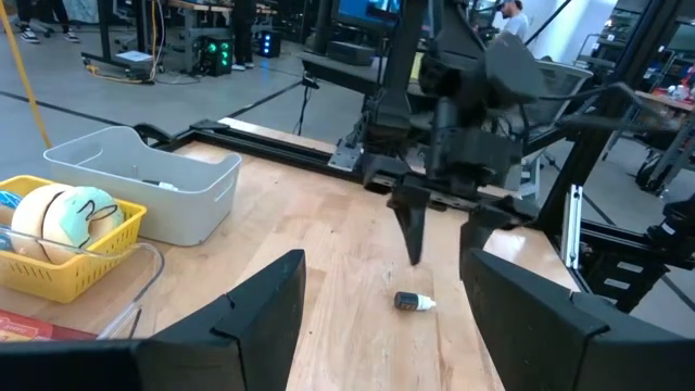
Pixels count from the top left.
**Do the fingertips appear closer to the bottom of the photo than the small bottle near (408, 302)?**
no

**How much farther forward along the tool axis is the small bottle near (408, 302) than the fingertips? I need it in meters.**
0.248

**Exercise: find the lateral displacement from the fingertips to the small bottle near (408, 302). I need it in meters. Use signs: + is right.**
0.057

